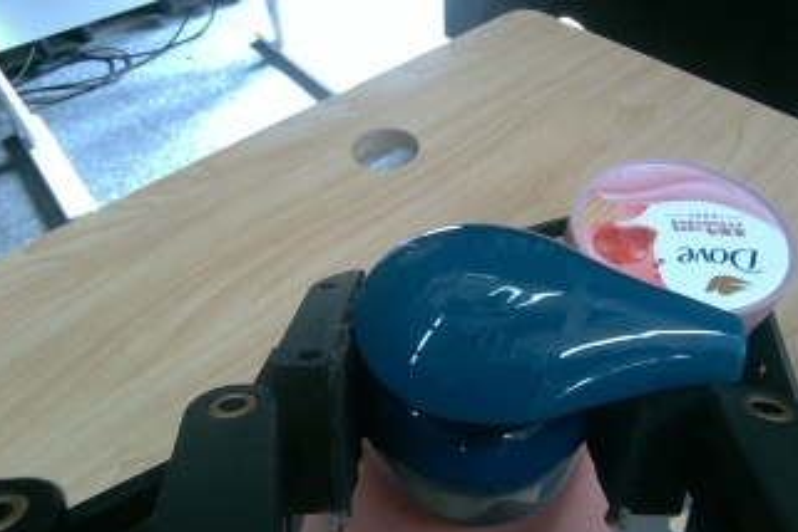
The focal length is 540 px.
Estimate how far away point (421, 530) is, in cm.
10.0
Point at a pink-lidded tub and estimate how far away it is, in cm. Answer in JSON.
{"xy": [667, 220], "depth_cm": 23.9}
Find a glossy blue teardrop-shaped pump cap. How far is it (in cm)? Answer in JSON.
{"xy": [510, 334], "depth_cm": 7.6}
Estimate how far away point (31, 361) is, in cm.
28.9
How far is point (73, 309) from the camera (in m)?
0.311
